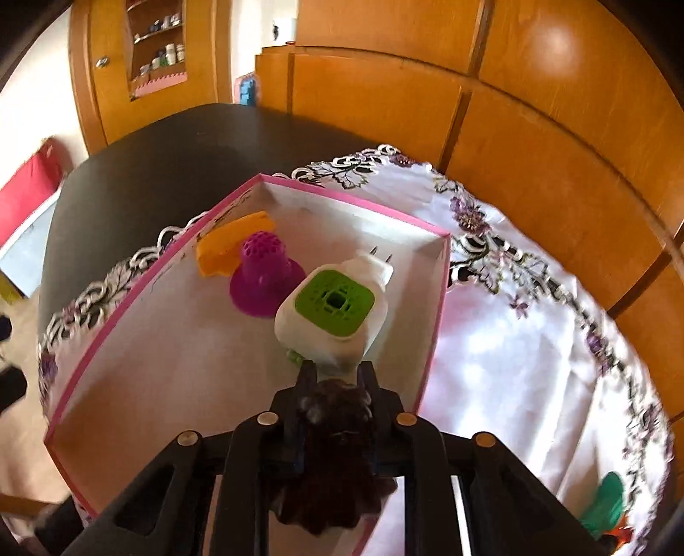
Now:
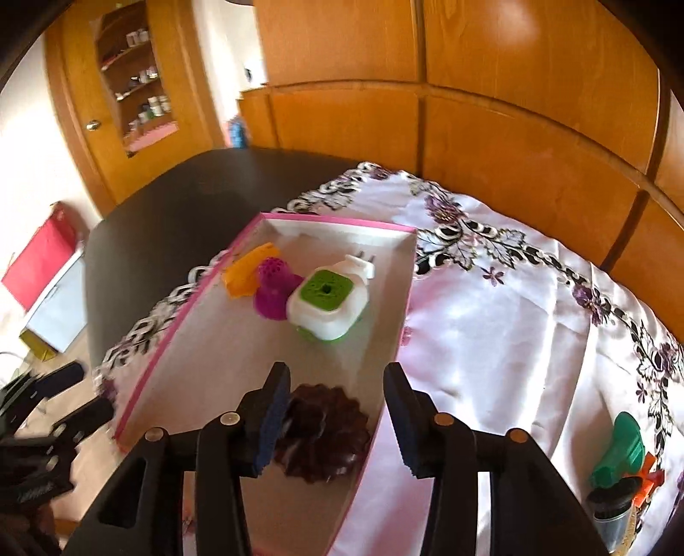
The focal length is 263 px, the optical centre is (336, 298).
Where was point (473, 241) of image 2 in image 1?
[500, 260]
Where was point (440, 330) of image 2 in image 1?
[460, 361]
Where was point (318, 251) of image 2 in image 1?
[323, 234]
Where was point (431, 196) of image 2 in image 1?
[457, 197]
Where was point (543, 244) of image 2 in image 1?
[563, 279]
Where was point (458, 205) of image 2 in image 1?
[484, 216]
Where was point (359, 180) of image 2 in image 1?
[378, 161]
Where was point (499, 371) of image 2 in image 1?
[513, 419]
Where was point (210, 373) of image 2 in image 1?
[164, 373]
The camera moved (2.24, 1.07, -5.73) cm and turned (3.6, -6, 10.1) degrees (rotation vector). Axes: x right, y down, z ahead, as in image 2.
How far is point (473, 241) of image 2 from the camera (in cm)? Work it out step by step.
Match in image 1: (500, 260)
Lens distortion: too large to triangulate
Estimated depth ≈ 27.8 cm
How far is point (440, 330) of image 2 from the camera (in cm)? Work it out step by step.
Match in image 1: (460, 361)
Lens distortion: too large to triangulate
Estimated depth ≈ 21.1 cm
